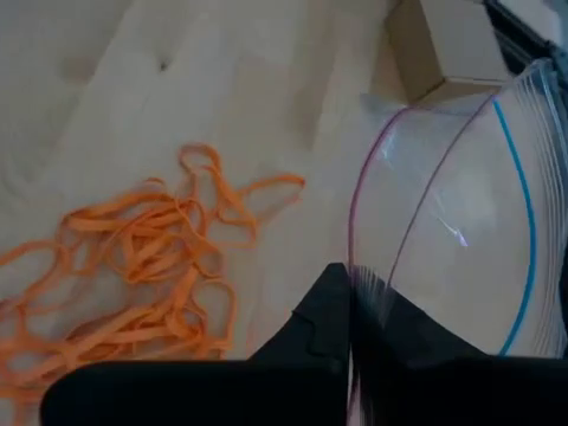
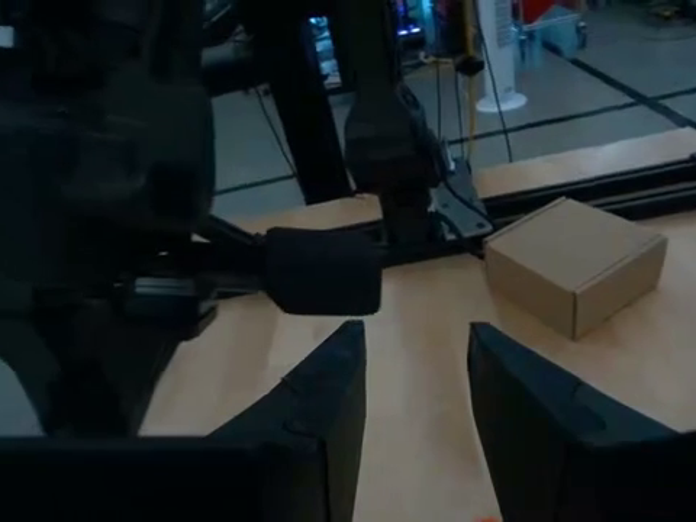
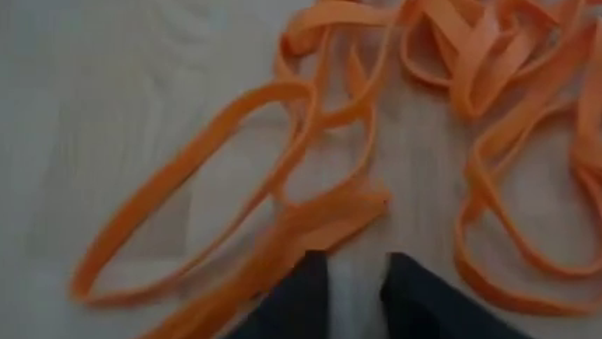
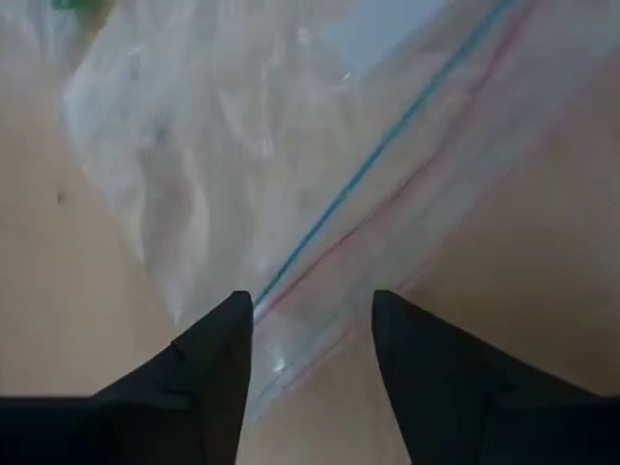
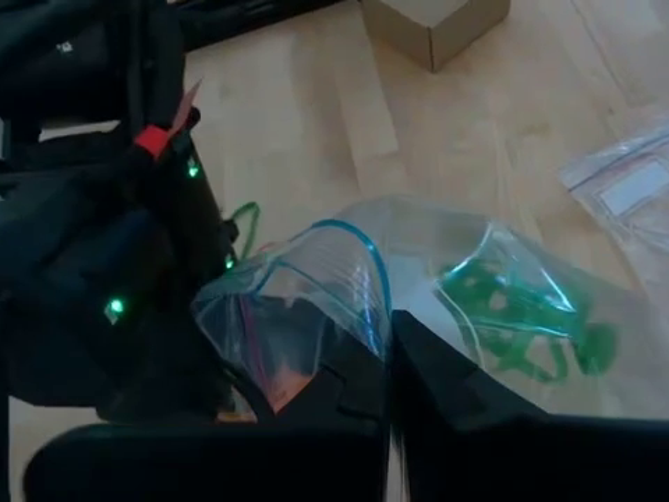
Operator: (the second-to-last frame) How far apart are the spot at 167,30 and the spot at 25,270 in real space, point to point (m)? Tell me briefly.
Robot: Roughly 0.142 m in a straight line.
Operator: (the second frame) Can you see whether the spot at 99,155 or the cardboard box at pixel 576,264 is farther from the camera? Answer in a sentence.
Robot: The cardboard box at pixel 576,264 is more distant.
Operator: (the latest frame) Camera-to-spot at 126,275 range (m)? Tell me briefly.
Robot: 0.167 m from the camera.
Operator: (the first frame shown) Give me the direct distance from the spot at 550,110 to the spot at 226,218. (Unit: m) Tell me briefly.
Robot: Somewhere around 0.505 m.
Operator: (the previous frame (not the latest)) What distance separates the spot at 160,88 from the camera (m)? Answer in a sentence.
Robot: I'd say 0.167 m.
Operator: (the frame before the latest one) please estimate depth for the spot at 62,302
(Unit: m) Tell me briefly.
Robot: Roughly 0.190 m from the viewpoint.
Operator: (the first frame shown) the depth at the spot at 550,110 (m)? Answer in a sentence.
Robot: It's about 0.522 m away.
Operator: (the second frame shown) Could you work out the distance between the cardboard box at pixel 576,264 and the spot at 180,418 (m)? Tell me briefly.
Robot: 0.359 m
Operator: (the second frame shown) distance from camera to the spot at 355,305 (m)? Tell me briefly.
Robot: Close to 0.148 m.
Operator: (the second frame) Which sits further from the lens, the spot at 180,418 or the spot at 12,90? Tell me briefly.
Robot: the spot at 180,418
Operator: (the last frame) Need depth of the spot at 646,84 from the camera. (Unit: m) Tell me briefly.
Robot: 0.381 m.
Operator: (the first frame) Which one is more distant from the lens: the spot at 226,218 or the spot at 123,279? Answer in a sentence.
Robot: That's the spot at 226,218.
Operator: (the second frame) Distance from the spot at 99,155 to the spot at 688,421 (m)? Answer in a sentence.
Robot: That's roughly 0.361 m.
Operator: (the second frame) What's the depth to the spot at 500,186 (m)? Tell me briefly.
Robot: Looks like 0.577 m.
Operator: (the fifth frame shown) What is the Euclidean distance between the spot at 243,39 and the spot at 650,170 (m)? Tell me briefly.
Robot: Close to 0.441 m.
